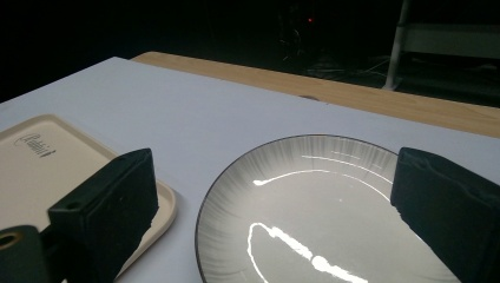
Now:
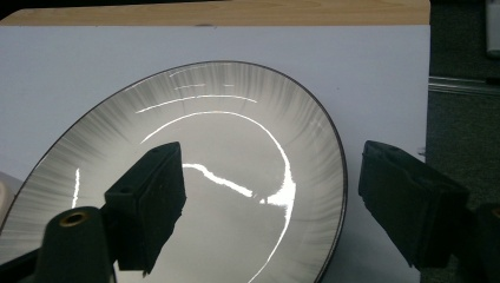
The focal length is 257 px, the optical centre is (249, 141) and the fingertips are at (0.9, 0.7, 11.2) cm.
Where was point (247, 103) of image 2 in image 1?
[369, 173]
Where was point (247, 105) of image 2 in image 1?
[369, 175]
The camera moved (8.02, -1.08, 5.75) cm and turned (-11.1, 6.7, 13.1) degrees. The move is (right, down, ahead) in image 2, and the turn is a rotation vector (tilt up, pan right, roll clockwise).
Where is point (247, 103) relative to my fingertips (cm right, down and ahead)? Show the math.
Match in image 1: (369, 173)
Lens distortion: small
Corrected for the turn = (369, 173) rotated by (11.1, -6.7, -13.1) degrees = (333, 100)
Parallax in x = 333 - 247 = 86 px
Pixels from centre = 333 - 249 = 84 px
Depth = (focal length * move right - pixels from centre * move ahead) / parallax = (257 * 8.02 - 84 * 5.75) / 86 = (2061.14 - 483) / 86 = 1578.14 / 86 = 18.4 cm
Right of the camera = (x - centre x) * depth / focal length = (247 - 249) * 18.4 / 257 = -0.1 cm
Down from the camera = (y - centre y) * depth / focal length = (103 - 141) * 18.4 / 257 = -2.7 cm
Offset = (right, down, depth) - fingertips = (-0.1, -2.7, 18.4) - (0.9, 0.7, 11.2) = (-1.0, -3.4, 7.2) cm
Would the fingertips close on that exact spot? no
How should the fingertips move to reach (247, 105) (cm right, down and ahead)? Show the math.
Match in image 1: (369, 175)
Lens distortion: small
Corrected for the turn = (369, 175) rotated by (11.1, -6.7, -13.1) degrees = (333, 101)
Parallax in x = 333 - 247 = 86 px
Pixels from centre = 333 - 249 = 84 px
Depth = (focal length * move right - pixels from centre * move ahead) / parallax = (257 * 8.02 - 84 * 5.75) / 86 = (2061.14 - 483) / 86 = 1578.14 / 86 = 18.4 cm
Right of the camera = (x - centre x) * depth / focal length = (247 - 249) * 18.4 / 257 = -0.1 cm
Down from the camera = (y - centre y) * depth / focal length = (105 - 141) * 18.4 / 257 = -2.6 cm
Offset = (right, down, depth) - fingertips = (-0.1, -2.6, 18.4) - (0.9, 0.7, 11.2) = (-1.0, -3.3, 7.2) cm
Would the fingertips close on that exact spot? no
